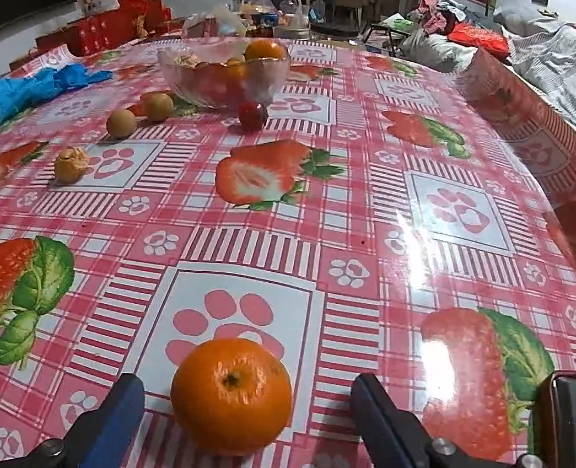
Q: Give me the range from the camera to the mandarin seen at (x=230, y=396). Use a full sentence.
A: The camera is separated from the mandarin seen at (x=230, y=396) by 8.4 cm.
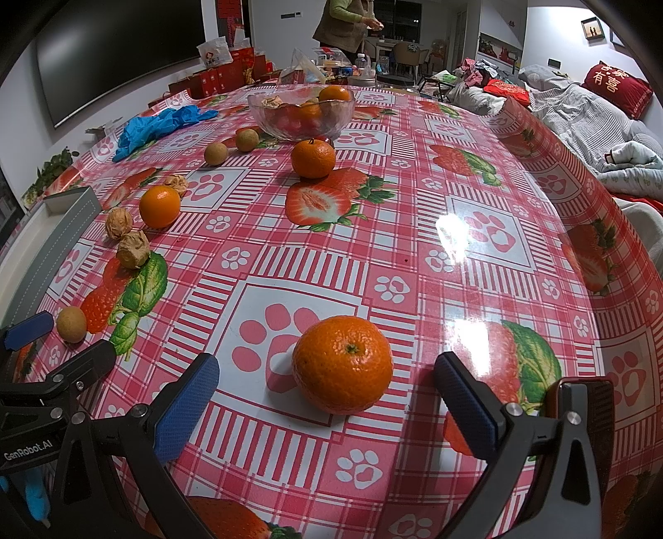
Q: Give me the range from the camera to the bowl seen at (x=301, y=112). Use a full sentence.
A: The camera is separated from the bowl seen at (x=301, y=112) by 21.6 cm.
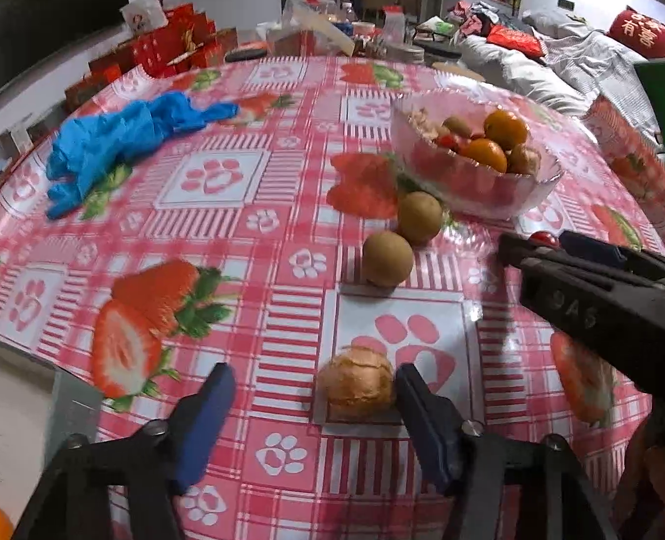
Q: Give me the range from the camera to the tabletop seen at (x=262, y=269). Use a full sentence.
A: The camera is separated from the tabletop seen at (x=262, y=269) by 15.6 cm.
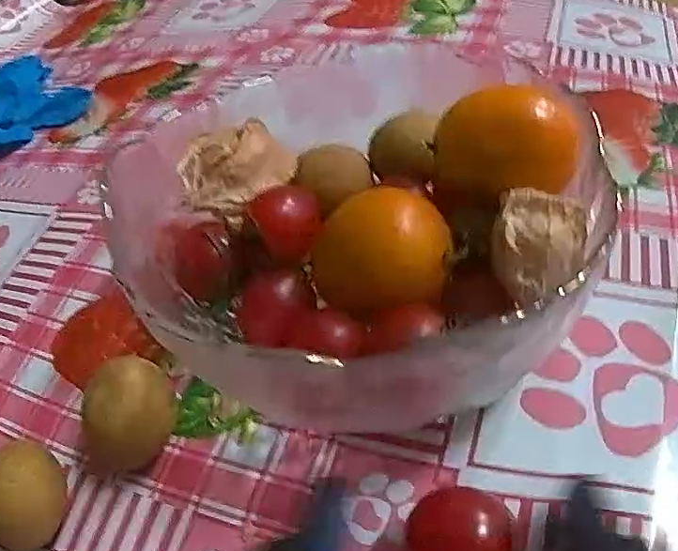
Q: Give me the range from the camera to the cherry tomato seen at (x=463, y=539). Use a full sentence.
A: The camera is separated from the cherry tomato seen at (x=463, y=539) by 9.8 cm.
